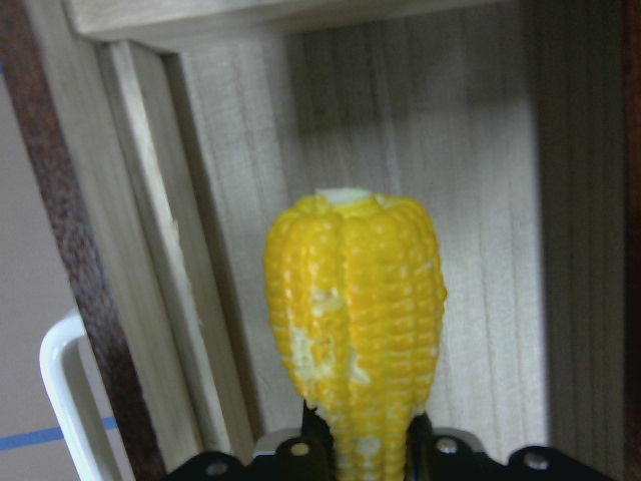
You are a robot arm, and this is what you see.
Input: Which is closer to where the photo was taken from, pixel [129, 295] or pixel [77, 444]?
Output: pixel [129, 295]
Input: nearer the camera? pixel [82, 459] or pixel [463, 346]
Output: pixel [82, 459]
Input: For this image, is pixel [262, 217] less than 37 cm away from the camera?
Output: yes
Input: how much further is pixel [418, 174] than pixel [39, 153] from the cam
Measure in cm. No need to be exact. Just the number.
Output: 8
